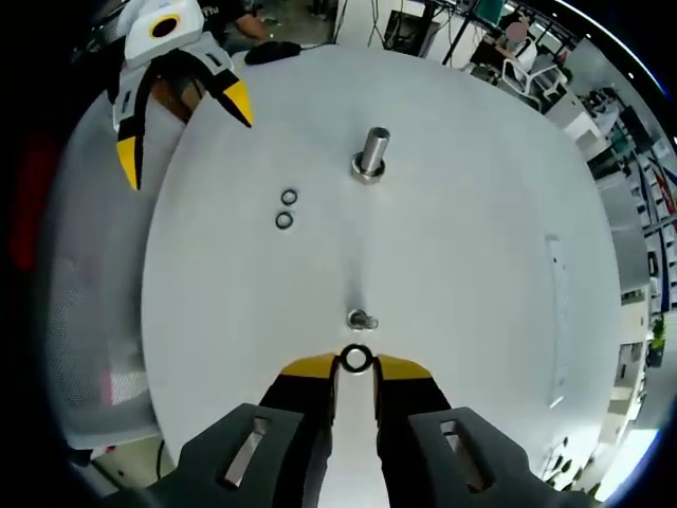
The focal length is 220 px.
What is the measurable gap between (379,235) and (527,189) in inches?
11.73

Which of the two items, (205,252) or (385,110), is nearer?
(205,252)

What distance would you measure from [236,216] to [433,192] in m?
0.220

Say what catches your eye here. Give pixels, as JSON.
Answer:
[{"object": "small upright bolt", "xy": [360, 319]}, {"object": "washer", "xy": [357, 359]}]

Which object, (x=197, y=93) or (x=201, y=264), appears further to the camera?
(x=197, y=93)

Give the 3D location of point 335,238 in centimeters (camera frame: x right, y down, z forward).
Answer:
(-1.0, -1.9, 21.4)

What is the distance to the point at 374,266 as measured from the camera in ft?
0.698

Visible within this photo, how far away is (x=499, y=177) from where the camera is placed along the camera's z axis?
270 mm

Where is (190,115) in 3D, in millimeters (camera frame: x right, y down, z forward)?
(-248, -229, 240)

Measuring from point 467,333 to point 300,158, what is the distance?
0.875ft

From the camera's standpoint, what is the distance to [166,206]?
20.2 centimetres

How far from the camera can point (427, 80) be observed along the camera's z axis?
314 millimetres

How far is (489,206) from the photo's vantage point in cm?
25.1

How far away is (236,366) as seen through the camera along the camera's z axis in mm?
174

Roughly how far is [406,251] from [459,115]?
28.5cm

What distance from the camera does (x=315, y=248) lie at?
0.210 m

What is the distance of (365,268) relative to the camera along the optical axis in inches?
8.30
